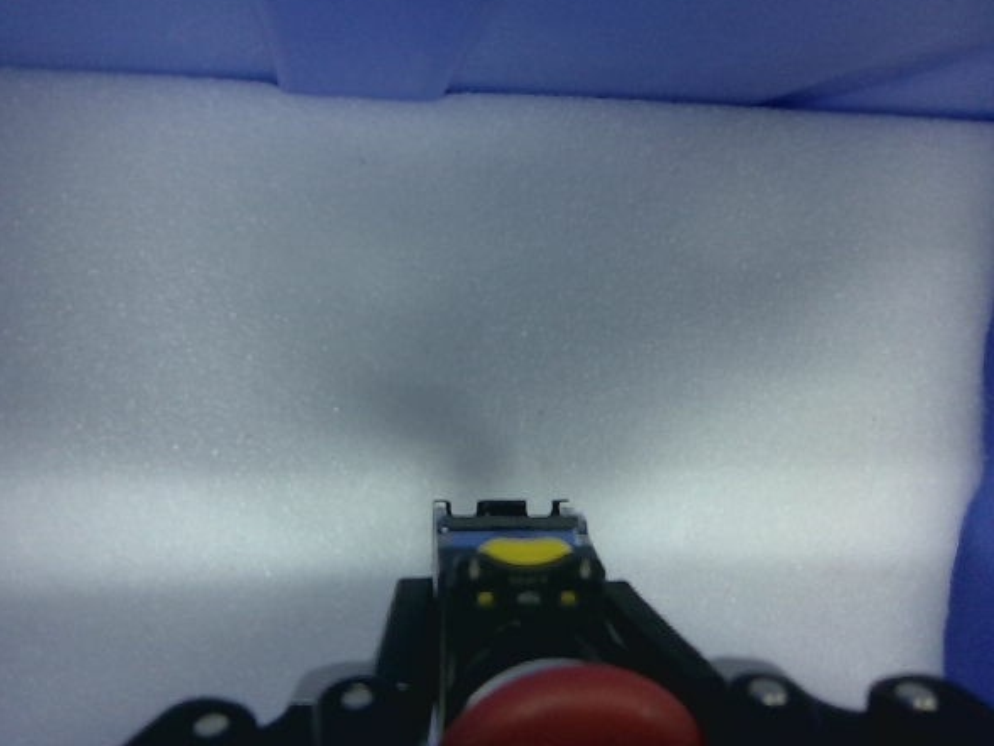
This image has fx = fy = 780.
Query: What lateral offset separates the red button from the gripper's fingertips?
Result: right 0.2 centimeters
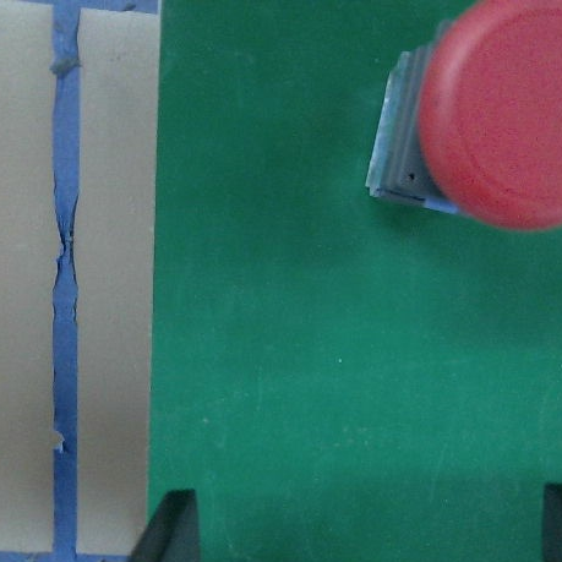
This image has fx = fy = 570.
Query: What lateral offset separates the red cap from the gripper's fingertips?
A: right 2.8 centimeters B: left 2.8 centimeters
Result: A: right 2.8 centimeters
